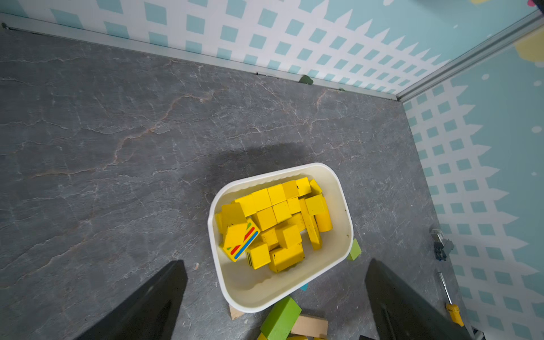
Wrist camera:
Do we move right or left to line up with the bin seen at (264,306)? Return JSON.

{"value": "left"}

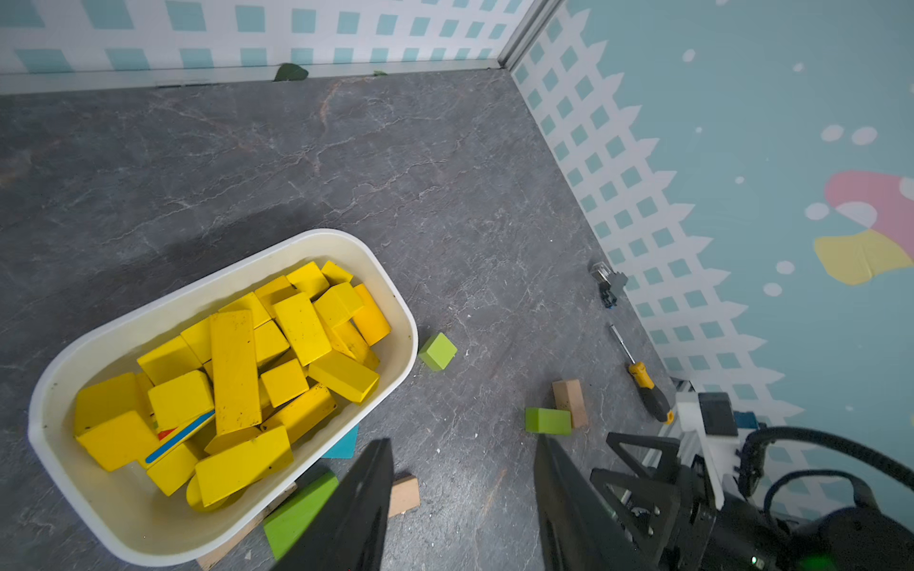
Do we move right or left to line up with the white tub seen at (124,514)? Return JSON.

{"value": "left"}

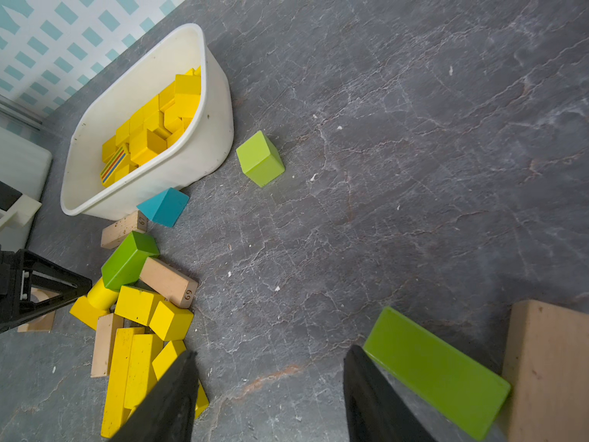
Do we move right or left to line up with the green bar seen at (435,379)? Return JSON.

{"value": "right"}

